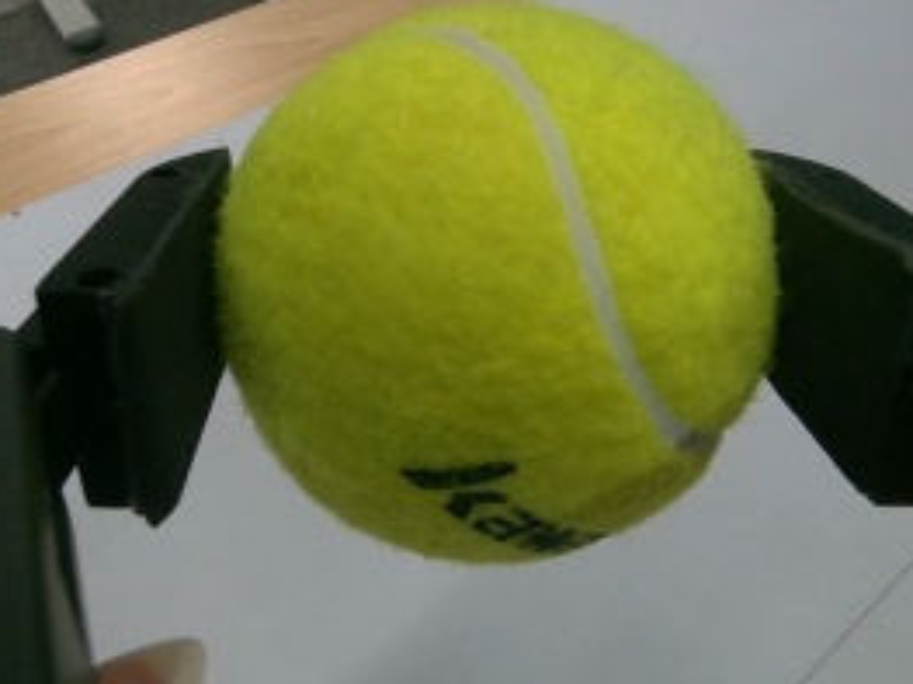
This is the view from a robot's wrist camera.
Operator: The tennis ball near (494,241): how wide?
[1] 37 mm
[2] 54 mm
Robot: 2
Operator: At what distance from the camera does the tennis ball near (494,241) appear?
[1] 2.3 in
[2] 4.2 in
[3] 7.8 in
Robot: 1
